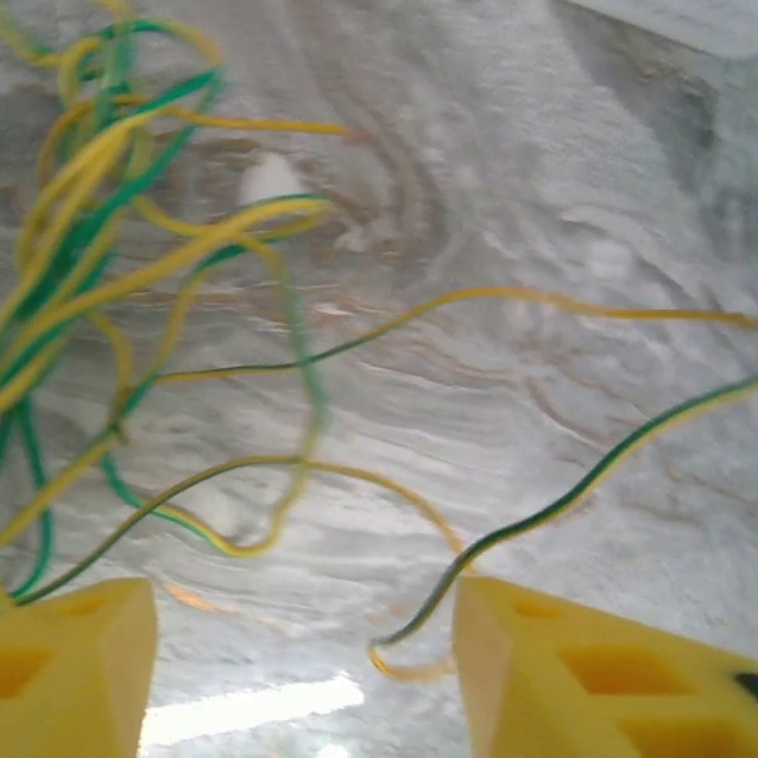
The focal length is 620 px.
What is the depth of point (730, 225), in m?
0.258
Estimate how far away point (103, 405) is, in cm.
15.2
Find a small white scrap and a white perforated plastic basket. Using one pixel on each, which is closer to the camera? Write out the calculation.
Small white scrap: pixel (267, 180), depth ≈ 17.2 cm
White perforated plastic basket: pixel (717, 27), depth ≈ 22.5 cm
Comparison: 17.2 < 22.5
Closer to the camera: small white scrap
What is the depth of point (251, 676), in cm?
16.5
